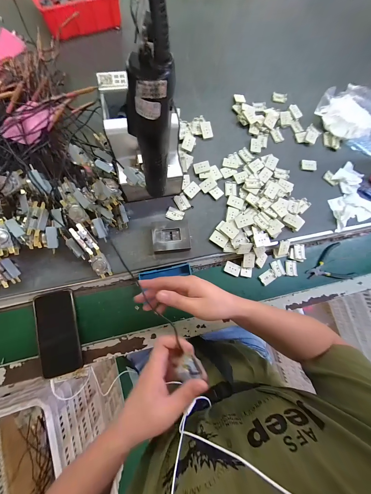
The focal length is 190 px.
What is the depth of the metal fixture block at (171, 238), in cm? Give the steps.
Edge pixels: (151, 238), (189, 235)
Actual size parallel to the image plane ≈ 8.4 cm
Size in pixels = √((189 − 151)² + (238 − 235)²) = 38 px
Depth = focal length × actual size ÷ size in pixels = 190 × 8.4 ÷ 38 = 42.0 cm
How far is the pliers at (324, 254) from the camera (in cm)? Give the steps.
Edge pixels: (306, 272), (354, 272)
Actual size parallel to the image plane ≈ 12.3 cm
Size in pixels = 354 − 306 = 48 px
Depth = focal length × actual size ÷ size in pixels = 190 × 12.3 ÷ 48 = 48.7 cm
